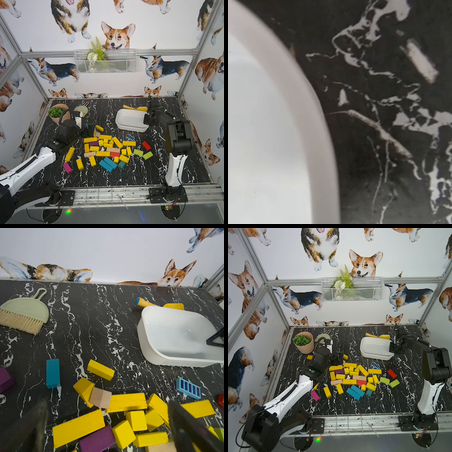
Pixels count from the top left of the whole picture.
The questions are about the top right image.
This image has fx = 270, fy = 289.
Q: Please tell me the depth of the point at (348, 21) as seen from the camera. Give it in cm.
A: 11.5cm
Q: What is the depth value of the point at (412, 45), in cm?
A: 11.4cm
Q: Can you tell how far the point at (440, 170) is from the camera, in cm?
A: 12.0cm
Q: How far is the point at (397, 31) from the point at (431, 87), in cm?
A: 2.7cm
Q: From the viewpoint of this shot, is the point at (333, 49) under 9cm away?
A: No
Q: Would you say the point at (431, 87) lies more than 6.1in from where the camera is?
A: No
